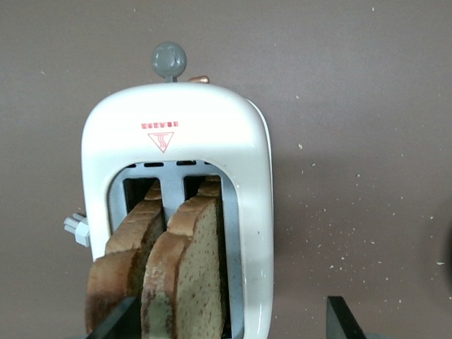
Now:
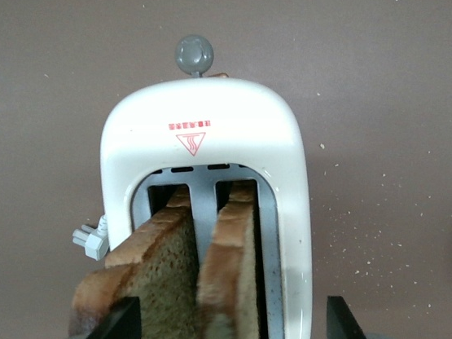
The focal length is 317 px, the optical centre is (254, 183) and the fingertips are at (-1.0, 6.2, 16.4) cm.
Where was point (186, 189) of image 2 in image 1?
[158, 183]
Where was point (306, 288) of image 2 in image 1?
[265, 276]
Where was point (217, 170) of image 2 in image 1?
[185, 166]
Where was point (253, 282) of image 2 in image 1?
[211, 269]
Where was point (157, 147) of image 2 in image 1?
[131, 144]
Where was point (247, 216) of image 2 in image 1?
[203, 208]
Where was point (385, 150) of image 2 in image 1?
[360, 152]
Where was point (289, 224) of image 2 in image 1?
[248, 216]
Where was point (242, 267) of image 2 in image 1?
[189, 253]
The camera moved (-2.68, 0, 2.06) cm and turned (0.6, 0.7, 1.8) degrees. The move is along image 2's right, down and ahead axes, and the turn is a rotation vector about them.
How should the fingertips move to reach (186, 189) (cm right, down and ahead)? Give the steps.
In image 1: (158, 183)
Lens distortion: small
With the camera's turn undone = (158, 183) rotated by (-0.6, -0.7, -1.8) degrees = (154, 189)
Parallax in x = 154 - 186 = -32 px
Pixels from centre = 154 - 254 = -100 px
Depth = (focal length * move right - pixels from centre * move ahead) / parallax = (317 * (-2.68) - (-100) * 2.06) / (-32) = (-849.56 - (-206)) / (-32) = -643.56 / (-32) = 20.1 cm
Right of the camera = (x - centre x) * depth / focal length = (186 - 254) * 20.1 / 317 = -4.3 cm
Down from the camera = (y - centre y) * depth / focal length = (189 - 183) * 20.1 / 317 = 0.4 cm
From the fingertips = (right, down, depth) - fingertips = (-4.3, 0.4, 20.1) - (-1.0, 6.2, 16.4) = (-3.3, -5.8, 3.7) cm
Between the fingers? no
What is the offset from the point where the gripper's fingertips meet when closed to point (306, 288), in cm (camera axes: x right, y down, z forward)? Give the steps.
In image 1: (265, 276)
Lens distortion: small
With the camera's turn undone = (265, 276) rotated by (-0.6, -0.7, -1.8) degrees = (264, 279)
Parallax in x = 264 - 306 = -42 px
Pixels from centre = 264 - 254 = 10 px
Depth = (focal length * move right - pixels from centre * move ahead) / parallax = (317 * (-2.68) - 10 * 2.06) / (-42) = (-849.56 - 20.6) / (-42) = -870.16 / (-42) = 20.7 cm
Right of the camera = (x - centre x) * depth / focal length = (306 - 254) * 20.7 / 317 = 3.4 cm
Down from the camera = (y - centre y) * depth / focal length = (288 - 183) * 20.7 / 317 = 6.9 cm
From the fingertips = (right, down, depth) - fingertips = (3.4, 6.9, 20.7) - (-1.0, 6.2, 16.4) = (4.4, 0.7, 4.3) cm
Between the fingers? no
